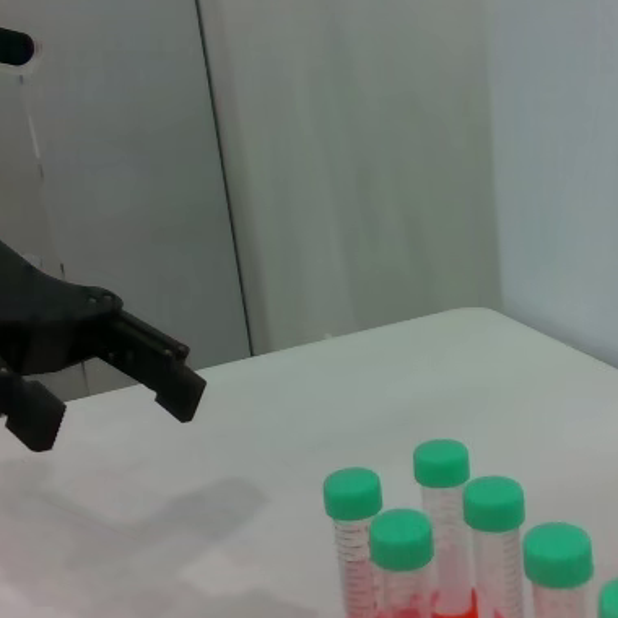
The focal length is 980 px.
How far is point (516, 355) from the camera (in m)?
0.790
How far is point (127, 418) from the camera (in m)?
0.734
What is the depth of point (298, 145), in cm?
166.2
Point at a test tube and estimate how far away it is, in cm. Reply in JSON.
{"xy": [558, 548], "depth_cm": 33.6}
